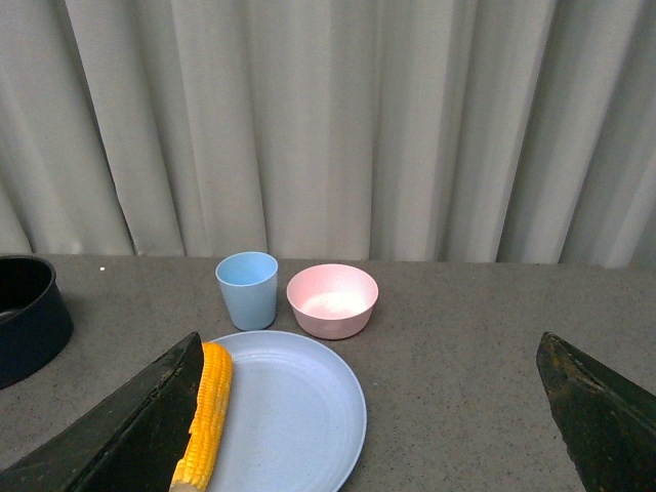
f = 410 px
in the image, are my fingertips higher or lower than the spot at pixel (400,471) Higher
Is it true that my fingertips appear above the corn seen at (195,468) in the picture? Yes
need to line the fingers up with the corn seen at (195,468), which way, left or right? Left
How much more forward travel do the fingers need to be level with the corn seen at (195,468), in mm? Approx. 123 mm
